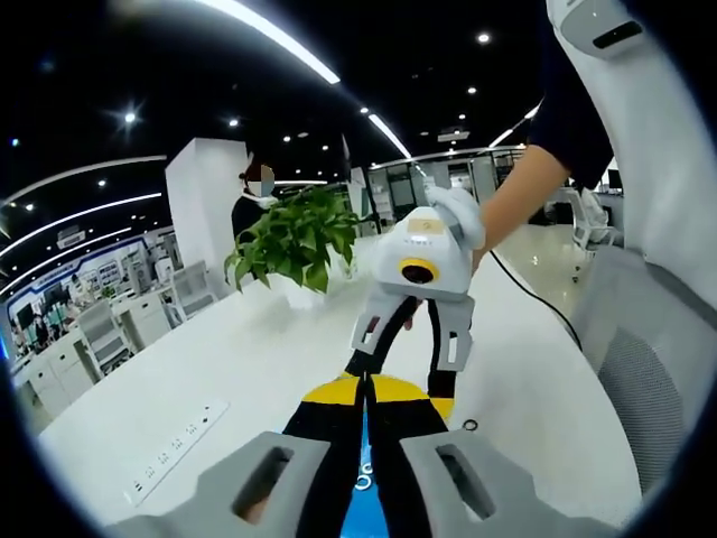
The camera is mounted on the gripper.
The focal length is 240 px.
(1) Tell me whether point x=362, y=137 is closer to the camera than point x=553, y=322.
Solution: No.
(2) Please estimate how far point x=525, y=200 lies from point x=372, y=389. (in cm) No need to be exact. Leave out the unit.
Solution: 26
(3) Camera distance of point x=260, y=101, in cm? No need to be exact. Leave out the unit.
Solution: 251
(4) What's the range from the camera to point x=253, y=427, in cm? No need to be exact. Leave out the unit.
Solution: 26
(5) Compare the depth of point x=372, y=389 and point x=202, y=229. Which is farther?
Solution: point x=202, y=229
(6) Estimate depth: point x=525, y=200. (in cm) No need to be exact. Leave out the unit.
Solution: 22
